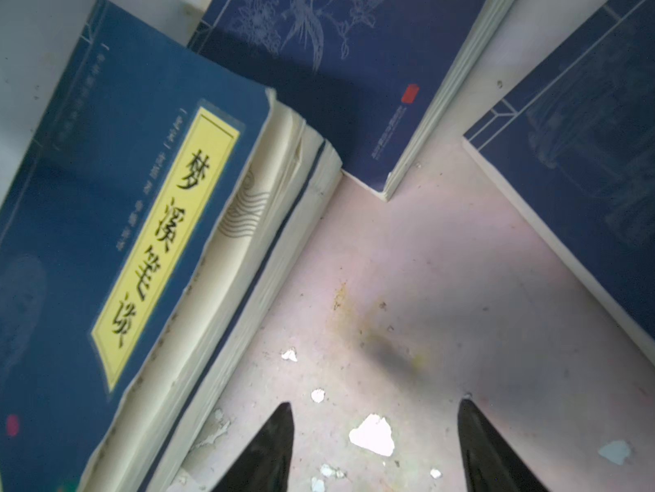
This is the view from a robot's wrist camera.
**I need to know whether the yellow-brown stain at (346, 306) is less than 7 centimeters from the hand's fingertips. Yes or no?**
Yes.

